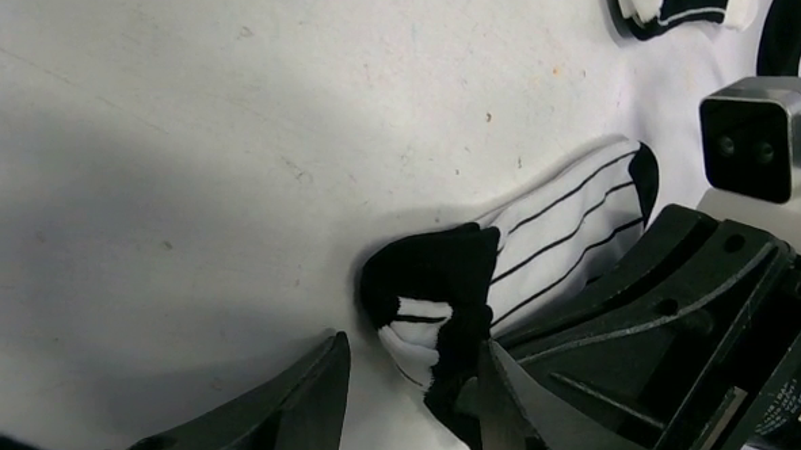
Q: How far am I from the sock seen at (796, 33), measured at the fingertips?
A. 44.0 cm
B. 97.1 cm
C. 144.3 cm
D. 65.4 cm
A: A.
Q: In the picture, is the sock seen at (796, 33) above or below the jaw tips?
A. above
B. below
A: A.
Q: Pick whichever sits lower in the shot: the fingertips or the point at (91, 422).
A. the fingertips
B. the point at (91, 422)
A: B.
